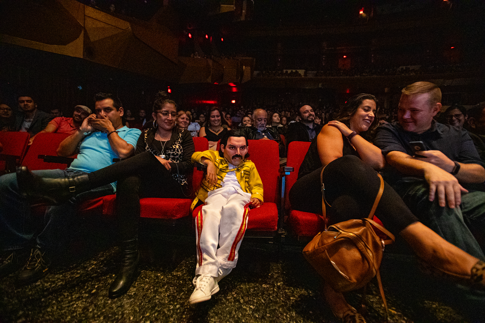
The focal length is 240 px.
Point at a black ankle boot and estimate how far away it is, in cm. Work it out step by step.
Position in the image: (50, 186)
Endpoints: (18, 184), (89, 189)
Apparent size = sqrt((89 - 18)^2 + (189 - 184)^2) = 71 px
Real size ≈ 35.3 cm
Depth = focal length * real size / apparent size = 240 * 35.3 / 71 = 119.3 cm
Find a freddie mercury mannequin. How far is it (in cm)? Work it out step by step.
Position in the image: (222, 211)
Endpoints: (206, 300), (238, 131)
Apparent size = sqrt((238 - 206)^2 + (300 - 131)^2) = 172 px
Real size ≈ 91.4 cm
Depth = focal length * real size / apparent size = 240 * 91.4 / 172 = 127.5 cm
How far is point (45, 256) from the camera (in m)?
1.362
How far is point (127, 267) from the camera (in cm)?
127.1
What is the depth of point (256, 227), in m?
1.313
